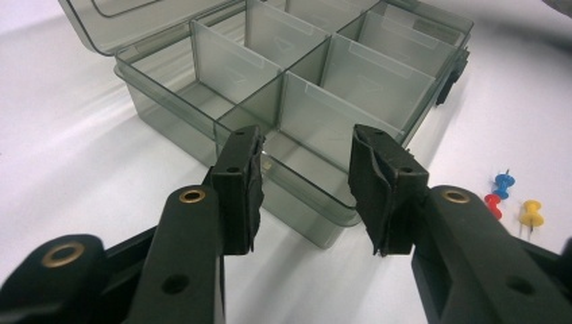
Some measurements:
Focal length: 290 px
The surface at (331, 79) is 1.5 cm above the work surface.
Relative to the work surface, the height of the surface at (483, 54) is 0.0 cm.
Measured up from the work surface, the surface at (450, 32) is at 3.1 cm.
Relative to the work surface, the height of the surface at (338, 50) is 3.5 cm.
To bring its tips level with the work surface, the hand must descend 3.4 cm.
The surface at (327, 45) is 3.6 cm above the work surface.
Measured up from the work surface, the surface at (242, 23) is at 2.6 cm.
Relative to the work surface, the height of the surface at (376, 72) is 3.3 cm.
